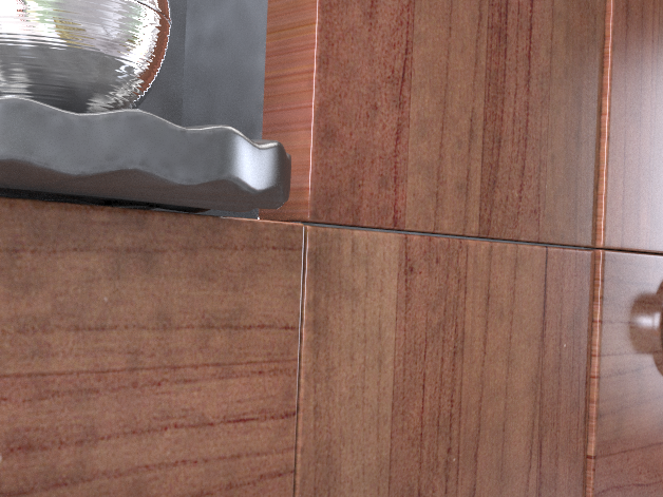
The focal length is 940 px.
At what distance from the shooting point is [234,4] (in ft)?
1.81

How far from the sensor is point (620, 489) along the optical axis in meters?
0.76

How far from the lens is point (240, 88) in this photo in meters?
0.55

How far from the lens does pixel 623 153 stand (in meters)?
0.75

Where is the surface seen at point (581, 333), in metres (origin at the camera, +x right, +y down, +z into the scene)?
(0.19, 0.06, 0.72)

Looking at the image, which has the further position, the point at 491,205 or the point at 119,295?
the point at 491,205

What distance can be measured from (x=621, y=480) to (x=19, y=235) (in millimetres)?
557

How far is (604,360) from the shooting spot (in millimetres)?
735

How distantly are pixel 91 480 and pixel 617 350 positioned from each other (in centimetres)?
48

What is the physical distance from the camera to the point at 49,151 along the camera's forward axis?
0.28m

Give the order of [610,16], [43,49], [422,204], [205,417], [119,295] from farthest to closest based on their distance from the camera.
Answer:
1. [610,16]
2. [422,204]
3. [205,417]
4. [119,295]
5. [43,49]

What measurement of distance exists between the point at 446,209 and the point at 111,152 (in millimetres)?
332

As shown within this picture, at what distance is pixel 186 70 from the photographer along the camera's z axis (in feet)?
1.91

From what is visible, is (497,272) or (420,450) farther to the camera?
(497,272)

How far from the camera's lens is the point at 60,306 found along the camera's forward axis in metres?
0.39

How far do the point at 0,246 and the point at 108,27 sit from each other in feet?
0.33

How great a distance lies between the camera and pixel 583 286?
72cm

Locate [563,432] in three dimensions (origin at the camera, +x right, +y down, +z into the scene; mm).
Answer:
(171, 136, 700)

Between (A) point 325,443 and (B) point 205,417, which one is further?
(A) point 325,443

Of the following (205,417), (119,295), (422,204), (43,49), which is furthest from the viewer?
(422,204)

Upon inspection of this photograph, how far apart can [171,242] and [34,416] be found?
0.33 ft

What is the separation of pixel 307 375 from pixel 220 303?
0.07 m

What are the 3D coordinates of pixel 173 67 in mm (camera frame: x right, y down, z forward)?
(-98, -113, 578)
